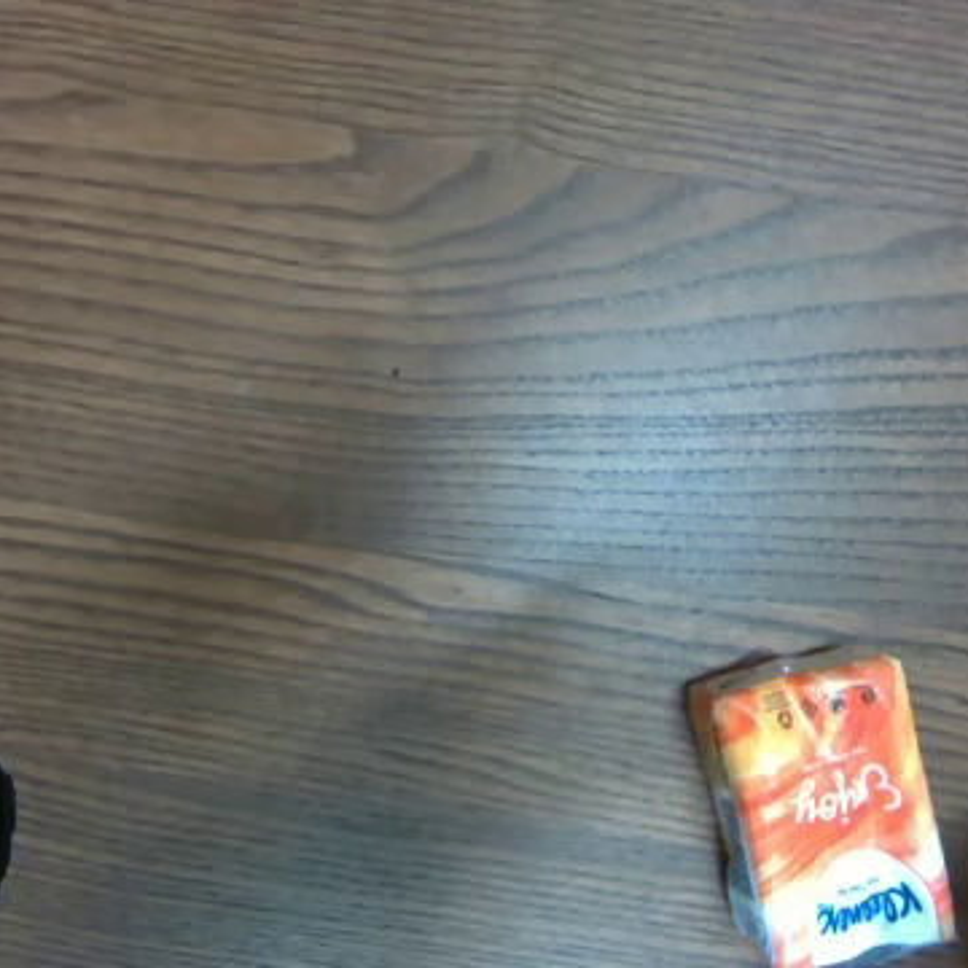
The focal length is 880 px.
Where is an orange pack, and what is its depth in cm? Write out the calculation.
Position in the image: (802, 721)
Edge pixels: (723, 830), (926, 788)
Size in the image = √((926 - 723)² + (830 - 788)²) = 207 px
Real size ≈ 5.2 cm
Distance = focal length · real size / size in the image = 880 · 5.2 / 207 = 22.1 cm
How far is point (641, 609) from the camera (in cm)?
25.2
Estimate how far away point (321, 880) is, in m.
0.25
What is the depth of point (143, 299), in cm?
25.3
